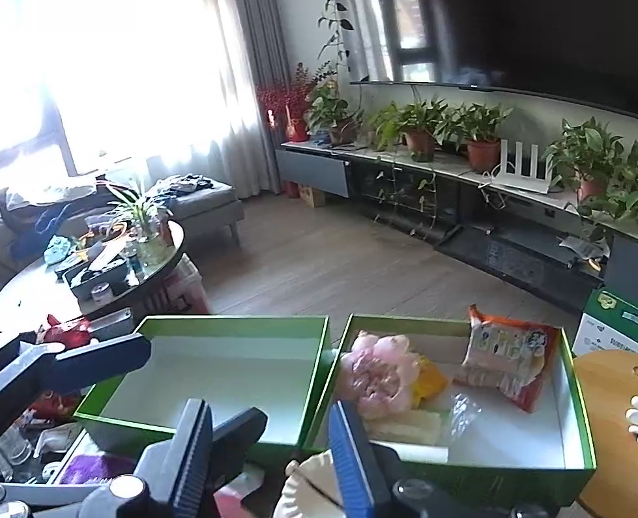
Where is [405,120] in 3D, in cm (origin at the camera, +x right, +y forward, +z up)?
(37.5, 162.2, 59.5)

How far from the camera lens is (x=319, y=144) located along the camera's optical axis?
2.229 meters

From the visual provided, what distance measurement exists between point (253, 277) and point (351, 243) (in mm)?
500

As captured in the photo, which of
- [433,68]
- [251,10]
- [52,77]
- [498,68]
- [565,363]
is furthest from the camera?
[251,10]

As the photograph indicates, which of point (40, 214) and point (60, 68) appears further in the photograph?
point (60, 68)

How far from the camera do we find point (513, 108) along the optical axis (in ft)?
4.563

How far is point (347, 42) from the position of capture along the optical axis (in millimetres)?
1965

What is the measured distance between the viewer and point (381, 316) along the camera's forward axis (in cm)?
49.7

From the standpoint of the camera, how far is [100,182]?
164.0 cm

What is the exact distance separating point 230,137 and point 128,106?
0.706 meters

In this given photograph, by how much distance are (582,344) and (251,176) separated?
88.27 inches

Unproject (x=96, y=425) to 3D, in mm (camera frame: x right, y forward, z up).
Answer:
(-245, 365, -180)

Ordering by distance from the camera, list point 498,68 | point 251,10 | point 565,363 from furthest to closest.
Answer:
point 251,10, point 498,68, point 565,363

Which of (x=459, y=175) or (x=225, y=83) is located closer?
(x=459, y=175)

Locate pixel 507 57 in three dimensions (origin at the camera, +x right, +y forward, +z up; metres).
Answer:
(0.752, 1.307, 0.805)

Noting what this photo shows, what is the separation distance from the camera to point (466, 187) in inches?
59.27

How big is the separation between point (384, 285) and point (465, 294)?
31.9 centimetres

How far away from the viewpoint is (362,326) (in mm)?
505

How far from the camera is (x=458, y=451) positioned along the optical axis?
0.365 m

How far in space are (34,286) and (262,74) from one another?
1.943m

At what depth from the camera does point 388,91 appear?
1894 millimetres

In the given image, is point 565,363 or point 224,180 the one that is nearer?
point 565,363

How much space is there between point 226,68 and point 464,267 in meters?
1.933
